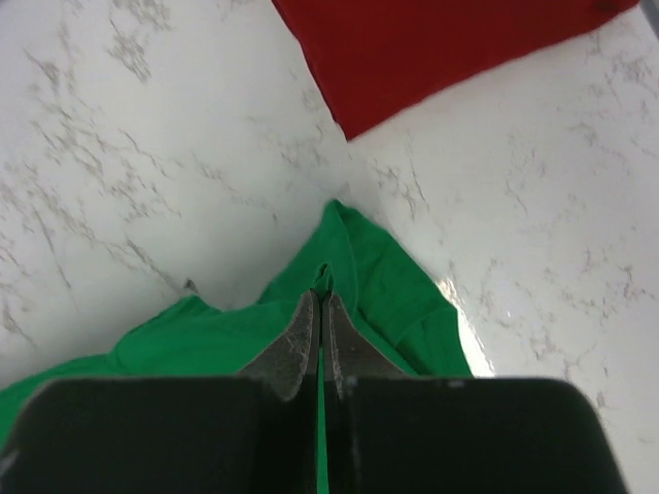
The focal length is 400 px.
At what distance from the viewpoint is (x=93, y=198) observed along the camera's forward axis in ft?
1.183

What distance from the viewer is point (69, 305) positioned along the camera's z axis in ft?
1.198

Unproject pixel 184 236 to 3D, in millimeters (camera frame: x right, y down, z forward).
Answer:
(-123, -10, 347)

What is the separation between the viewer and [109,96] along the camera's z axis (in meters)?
0.358

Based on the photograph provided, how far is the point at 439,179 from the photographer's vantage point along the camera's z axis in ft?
1.027

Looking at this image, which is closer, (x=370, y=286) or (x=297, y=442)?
(x=297, y=442)

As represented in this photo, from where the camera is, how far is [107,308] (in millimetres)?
359

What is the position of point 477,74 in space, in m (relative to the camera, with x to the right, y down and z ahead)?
(0.112, -0.130, 0.299)

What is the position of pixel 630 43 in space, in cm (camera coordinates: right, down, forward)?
(22.1, -14.9, 29.1)

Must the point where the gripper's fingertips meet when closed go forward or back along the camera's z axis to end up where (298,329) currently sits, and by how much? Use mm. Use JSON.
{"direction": "back", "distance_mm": 43}

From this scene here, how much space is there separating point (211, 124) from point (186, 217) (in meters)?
0.083

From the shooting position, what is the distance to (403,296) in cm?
30.3

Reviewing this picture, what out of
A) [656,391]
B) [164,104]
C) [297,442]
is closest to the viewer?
[297,442]

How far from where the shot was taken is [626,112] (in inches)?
11.48

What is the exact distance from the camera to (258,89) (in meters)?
0.336

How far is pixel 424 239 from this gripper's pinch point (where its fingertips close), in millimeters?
185

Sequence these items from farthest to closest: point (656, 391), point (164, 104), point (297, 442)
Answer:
1. point (164, 104)
2. point (656, 391)
3. point (297, 442)

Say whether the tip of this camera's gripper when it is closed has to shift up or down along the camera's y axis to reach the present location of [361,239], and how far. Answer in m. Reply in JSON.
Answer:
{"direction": "up", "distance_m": 0.027}

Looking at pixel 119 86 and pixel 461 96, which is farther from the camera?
pixel 119 86

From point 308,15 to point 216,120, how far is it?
112 mm

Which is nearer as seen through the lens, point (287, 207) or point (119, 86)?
point (287, 207)

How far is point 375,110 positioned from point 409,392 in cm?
28.2

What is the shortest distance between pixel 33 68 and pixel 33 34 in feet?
0.102

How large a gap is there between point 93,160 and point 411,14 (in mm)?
295

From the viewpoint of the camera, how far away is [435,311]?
0.987 ft

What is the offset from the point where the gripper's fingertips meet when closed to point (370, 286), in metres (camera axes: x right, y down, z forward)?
(0.034, 0.009, 0.156)

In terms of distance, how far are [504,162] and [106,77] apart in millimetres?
348
